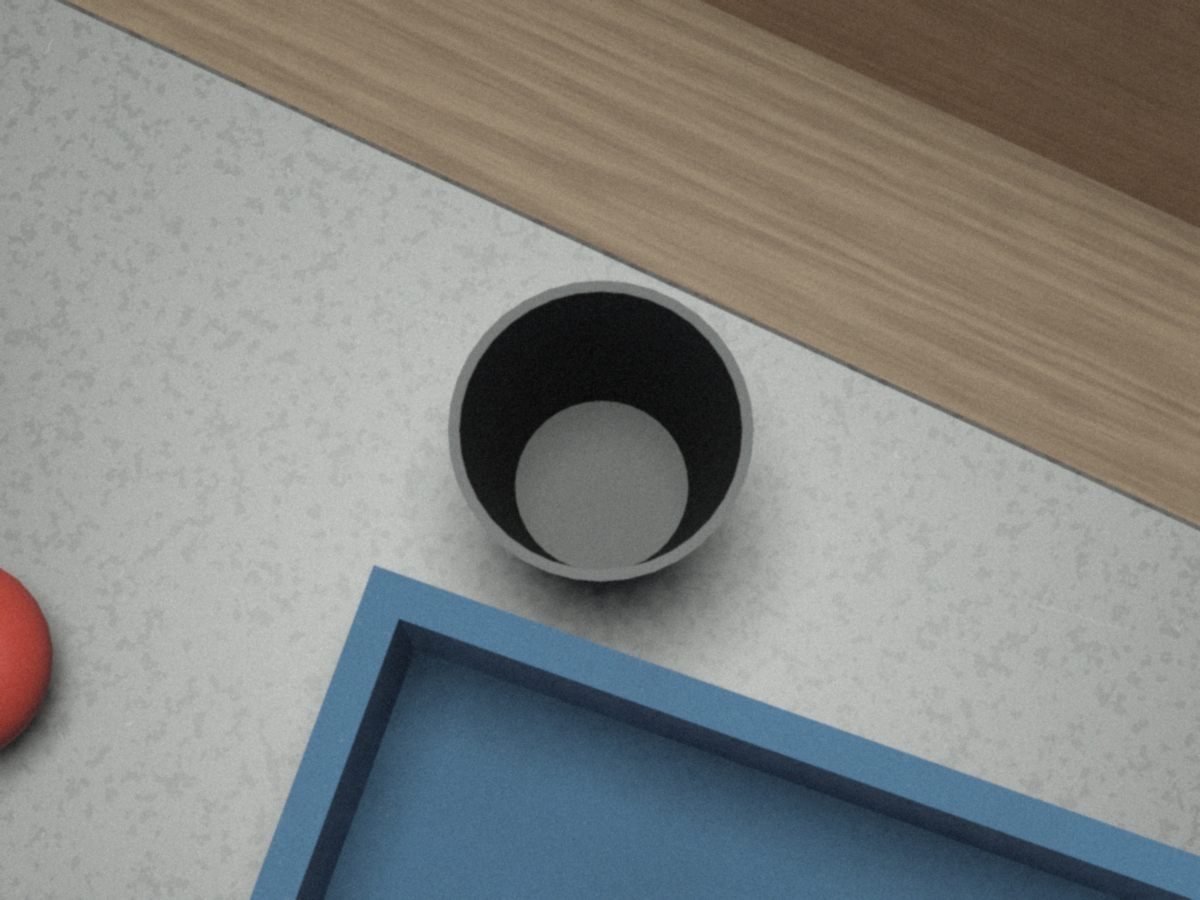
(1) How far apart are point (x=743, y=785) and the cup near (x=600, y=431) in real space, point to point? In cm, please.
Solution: 11.1
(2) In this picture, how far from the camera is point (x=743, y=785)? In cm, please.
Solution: 89.4
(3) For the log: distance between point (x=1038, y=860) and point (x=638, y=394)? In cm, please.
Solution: 17.5
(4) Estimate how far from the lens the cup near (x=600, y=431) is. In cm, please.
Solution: 91.1
